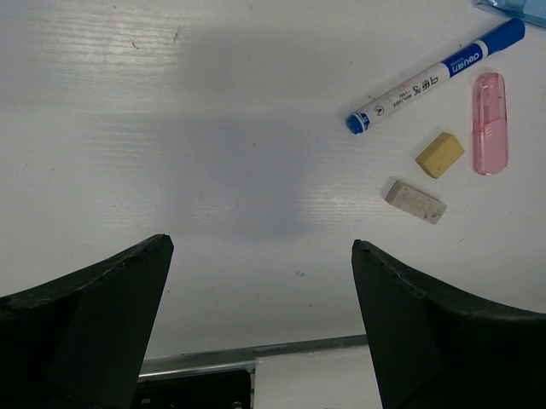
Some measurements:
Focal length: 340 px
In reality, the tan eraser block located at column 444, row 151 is 2.4cm wide.
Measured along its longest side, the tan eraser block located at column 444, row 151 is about 3.5cm.
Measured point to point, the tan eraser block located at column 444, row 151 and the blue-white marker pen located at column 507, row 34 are 9.1cm apart.
